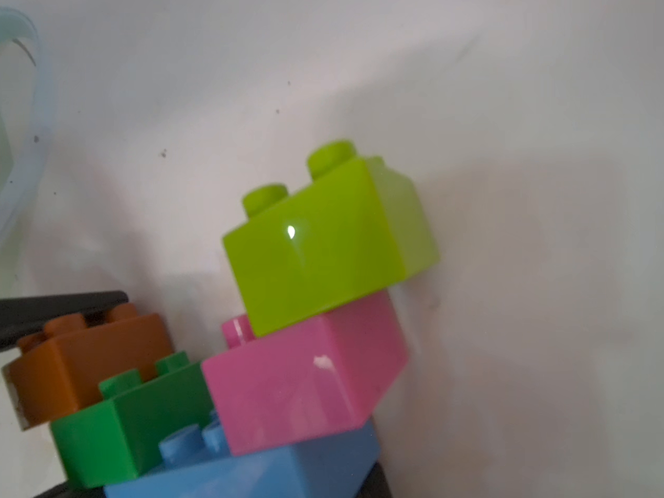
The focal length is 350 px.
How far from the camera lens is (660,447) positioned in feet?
0.227

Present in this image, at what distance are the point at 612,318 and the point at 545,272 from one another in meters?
0.017

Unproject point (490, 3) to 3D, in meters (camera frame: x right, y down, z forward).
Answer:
(0.037, -0.053, 0.083)

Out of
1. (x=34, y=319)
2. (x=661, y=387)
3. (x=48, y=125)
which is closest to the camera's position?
(x=661, y=387)

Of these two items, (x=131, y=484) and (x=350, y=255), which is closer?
(x=350, y=255)

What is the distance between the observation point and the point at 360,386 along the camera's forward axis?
0.072m

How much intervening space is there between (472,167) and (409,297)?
0.035 meters

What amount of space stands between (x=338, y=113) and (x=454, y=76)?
32mm

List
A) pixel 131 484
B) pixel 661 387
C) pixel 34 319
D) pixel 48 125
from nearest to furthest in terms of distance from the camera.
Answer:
pixel 661 387
pixel 131 484
pixel 34 319
pixel 48 125

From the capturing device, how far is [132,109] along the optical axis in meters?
0.139

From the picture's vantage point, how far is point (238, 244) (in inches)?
3.18

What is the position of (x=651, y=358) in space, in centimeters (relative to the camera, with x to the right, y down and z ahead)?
(7.0, 2.2, 7.0)

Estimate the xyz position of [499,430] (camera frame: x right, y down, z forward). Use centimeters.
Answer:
(4.3, 4.4, 8.4)

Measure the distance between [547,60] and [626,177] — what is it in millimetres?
30

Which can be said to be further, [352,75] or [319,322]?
[352,75]

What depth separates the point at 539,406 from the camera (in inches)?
3.15

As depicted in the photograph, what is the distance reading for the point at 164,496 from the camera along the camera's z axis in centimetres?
9.0

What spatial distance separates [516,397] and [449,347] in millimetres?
20

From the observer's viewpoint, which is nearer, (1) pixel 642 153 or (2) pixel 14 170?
(1) pixel 642 153

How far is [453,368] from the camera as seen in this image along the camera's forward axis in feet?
0.292

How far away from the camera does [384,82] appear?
0.312ft

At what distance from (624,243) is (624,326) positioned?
0.017 m

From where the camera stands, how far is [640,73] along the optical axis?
70 mm
